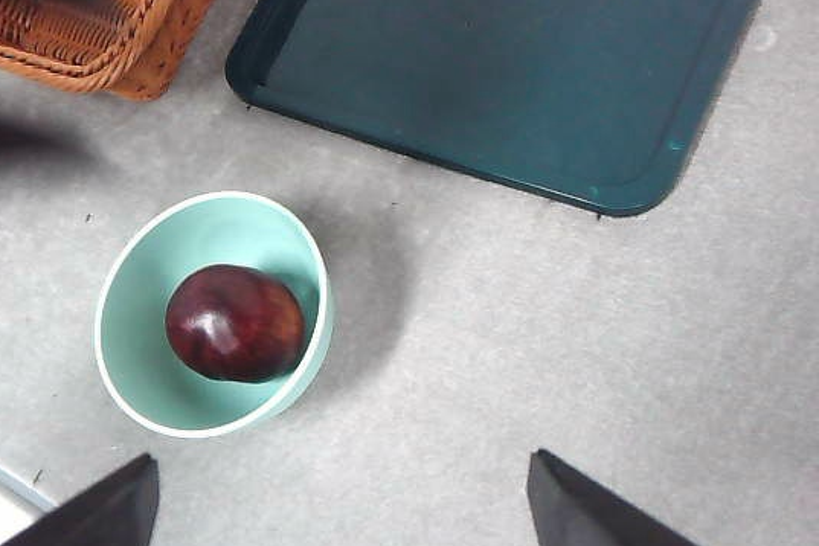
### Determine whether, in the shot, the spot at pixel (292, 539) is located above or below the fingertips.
Below

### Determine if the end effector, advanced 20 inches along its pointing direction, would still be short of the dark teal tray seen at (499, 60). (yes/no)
No

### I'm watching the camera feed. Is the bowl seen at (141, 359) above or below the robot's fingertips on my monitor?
Above

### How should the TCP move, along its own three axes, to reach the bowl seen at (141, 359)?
4 inches to the left, then 3 inches down, then 8 inches forward

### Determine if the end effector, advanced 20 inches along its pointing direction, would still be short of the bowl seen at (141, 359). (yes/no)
No

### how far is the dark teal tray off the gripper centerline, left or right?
3 inches to the right

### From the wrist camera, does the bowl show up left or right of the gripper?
Left

